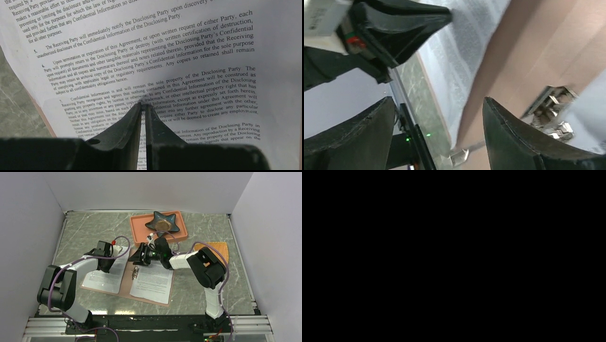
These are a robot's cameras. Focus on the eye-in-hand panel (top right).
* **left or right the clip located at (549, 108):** Right.
